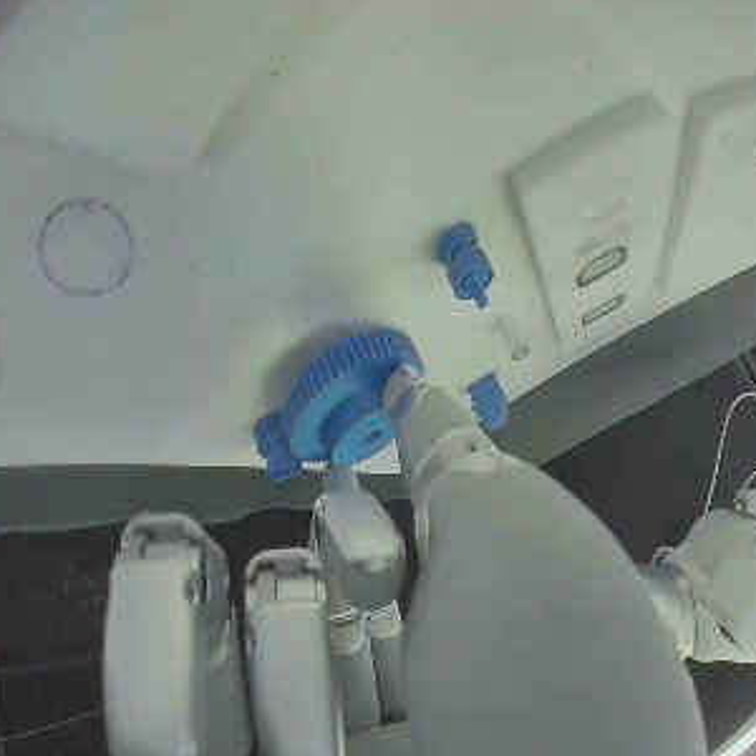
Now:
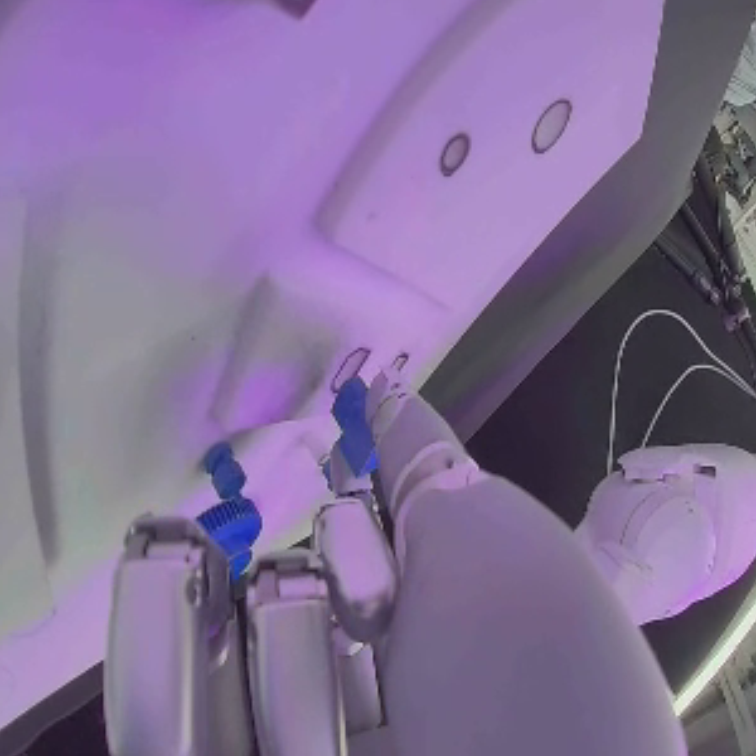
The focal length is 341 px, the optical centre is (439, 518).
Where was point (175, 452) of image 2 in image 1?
[451, 175]
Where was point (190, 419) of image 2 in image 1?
[498, 151]
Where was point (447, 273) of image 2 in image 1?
[690, 245]
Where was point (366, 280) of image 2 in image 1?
[666, 190]
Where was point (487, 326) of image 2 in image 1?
[643, 339]
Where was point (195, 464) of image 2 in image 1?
[440, 225]
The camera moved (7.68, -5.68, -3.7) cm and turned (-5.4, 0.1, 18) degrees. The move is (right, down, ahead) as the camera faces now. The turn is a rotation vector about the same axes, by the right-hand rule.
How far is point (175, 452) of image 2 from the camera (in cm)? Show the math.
Same point in image 1: (451, 175)
Lens distortion: too large to triangulate
Depth ≈ 10.3 cm
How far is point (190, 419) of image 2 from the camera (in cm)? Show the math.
Same point in image 1: (498, 151)
Lens distortion: too large to triangulate
Depth ≈ 9.9 cm
